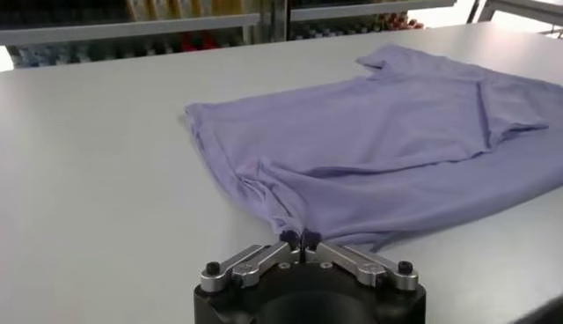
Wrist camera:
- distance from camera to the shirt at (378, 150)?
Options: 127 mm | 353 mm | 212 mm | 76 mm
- 353 mm
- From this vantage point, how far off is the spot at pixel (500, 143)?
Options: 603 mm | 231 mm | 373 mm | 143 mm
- 373 mm
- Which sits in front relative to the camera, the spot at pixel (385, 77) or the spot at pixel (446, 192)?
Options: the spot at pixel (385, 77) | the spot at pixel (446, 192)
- the spot at pixel (446, 192)
